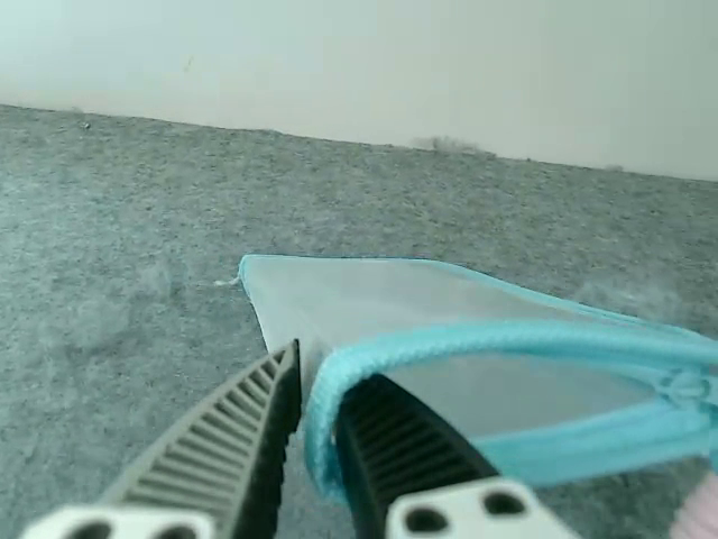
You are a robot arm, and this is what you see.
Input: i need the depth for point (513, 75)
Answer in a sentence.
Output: From the look of it, point (513, 75) is 419 millimetres from the camera.
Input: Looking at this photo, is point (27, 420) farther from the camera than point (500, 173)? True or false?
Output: false
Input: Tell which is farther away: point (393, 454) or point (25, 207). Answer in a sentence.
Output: Checking point (393, 454) against point (25, 207), the farther from the camera turns out to be point (25, 207).
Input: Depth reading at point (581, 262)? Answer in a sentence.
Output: The scene depth at point (581, 262) is 354 millimetres.
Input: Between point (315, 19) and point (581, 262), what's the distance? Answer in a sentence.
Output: The direct distance between point (315, 19) and point (581, 262) works out to 274 millimetres.
